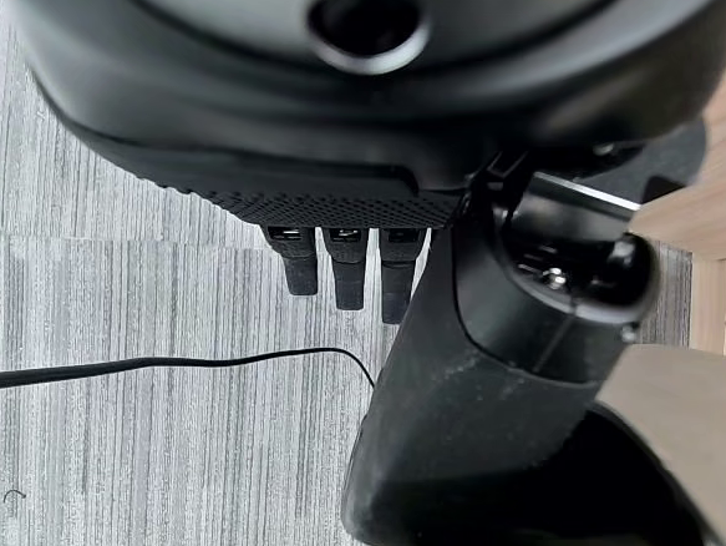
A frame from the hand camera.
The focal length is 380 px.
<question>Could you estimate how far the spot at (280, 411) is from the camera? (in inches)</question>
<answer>25.4 in</answer>
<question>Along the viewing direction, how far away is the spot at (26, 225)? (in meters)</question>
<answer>0.692 m</answer>
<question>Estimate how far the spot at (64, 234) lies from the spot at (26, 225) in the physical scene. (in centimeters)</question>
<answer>6.9 cm</answer>
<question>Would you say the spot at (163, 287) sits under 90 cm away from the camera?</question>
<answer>yes</answer>
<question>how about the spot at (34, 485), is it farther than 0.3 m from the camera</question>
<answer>yes</answer>
